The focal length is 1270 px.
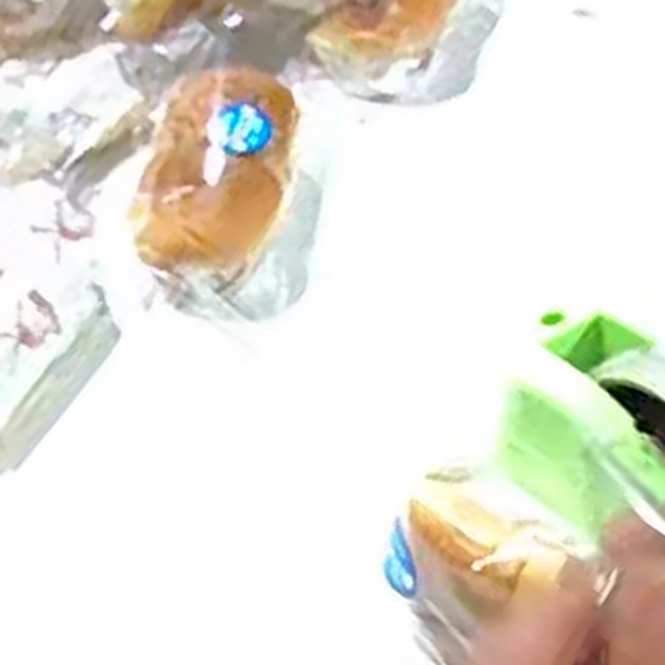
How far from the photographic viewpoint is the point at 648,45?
805mm

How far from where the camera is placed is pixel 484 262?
0.66 metres

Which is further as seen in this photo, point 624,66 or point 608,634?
point 624,66

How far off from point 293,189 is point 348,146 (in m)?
0.08

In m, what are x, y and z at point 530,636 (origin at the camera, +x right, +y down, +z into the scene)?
(0.035, 0.053, 0.220)

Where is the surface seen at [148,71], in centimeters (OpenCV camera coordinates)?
(-10.7, -15.2, 75.2)

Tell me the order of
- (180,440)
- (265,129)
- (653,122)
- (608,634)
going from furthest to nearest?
(653,122)
(265,129)
(180,440)
(608,634)

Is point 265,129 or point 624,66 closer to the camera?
point 265,129

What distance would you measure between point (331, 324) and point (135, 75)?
21.4cm

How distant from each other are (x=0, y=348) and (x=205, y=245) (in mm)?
110

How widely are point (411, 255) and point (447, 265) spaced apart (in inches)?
0.84

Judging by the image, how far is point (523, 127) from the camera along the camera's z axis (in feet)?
2.46

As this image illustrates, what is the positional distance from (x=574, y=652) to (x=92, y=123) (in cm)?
55.4

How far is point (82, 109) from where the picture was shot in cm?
71.6

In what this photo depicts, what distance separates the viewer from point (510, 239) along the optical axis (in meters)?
0.67

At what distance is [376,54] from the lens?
75.7 cm

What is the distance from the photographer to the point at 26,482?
1.897ft

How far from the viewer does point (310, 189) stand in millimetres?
685

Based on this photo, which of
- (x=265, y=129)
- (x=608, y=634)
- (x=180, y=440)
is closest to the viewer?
(x=608, y=634)

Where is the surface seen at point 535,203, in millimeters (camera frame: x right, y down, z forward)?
(111, -70, 695)

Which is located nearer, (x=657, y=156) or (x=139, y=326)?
(x=139, y=326)

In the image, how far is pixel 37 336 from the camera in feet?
1.96

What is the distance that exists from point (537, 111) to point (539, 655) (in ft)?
1.89
